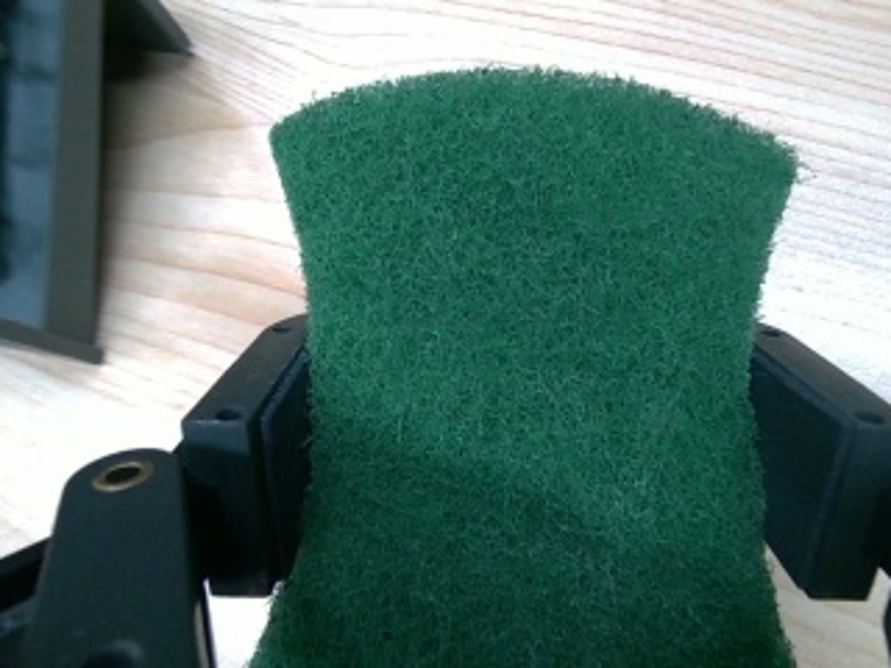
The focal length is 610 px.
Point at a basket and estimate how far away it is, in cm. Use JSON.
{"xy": [6, 179], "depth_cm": 13.8}
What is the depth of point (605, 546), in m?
0.07
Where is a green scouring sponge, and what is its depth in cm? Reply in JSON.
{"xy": [535, 321], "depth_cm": 7.1}
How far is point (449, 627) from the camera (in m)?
0.07
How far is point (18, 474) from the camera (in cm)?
15.4
